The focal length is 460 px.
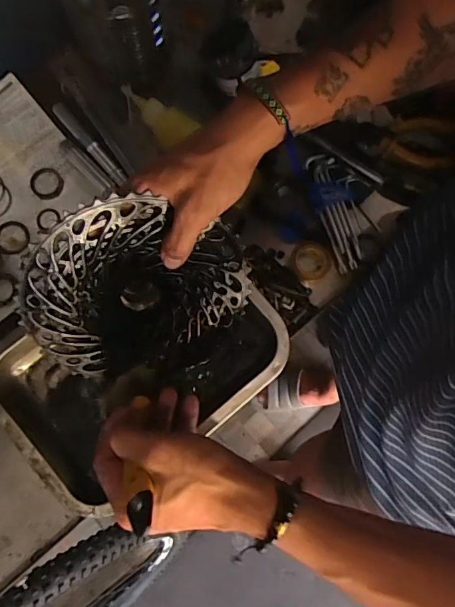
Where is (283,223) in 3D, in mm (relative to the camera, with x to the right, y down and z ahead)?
(60, -86, 490)

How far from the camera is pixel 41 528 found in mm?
440

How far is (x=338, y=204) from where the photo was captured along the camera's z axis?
48.5 cm

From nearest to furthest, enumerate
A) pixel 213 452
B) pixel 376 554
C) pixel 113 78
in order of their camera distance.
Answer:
1. pixel 376 554
2. pixel 213 452
3. pixel 113 78

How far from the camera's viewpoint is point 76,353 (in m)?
0.414

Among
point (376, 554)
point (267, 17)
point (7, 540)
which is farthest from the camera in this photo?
point (267, 17)

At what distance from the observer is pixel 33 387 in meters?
0.455

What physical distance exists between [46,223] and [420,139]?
1.337ft

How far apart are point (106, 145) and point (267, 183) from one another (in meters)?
0.179

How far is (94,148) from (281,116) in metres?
0.256

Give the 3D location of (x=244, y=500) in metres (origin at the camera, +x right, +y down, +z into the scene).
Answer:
(0.012, 0.135, 0.315)

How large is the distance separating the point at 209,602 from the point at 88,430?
1.121m

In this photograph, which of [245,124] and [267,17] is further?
[267,17]

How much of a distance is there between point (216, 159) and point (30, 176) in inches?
10.73

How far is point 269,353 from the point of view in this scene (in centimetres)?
46.3

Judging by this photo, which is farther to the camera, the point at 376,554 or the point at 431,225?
the point at 431,225

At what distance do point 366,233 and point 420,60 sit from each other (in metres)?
0.209

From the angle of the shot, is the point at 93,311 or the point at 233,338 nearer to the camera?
the point at 93,311

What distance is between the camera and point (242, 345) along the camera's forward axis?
1.533 feet

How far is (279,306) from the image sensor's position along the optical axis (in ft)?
1.524

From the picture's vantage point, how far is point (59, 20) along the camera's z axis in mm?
496

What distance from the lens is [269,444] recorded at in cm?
132.9

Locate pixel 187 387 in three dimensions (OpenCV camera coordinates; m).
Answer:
(-0.040, 0.083, 0.452)
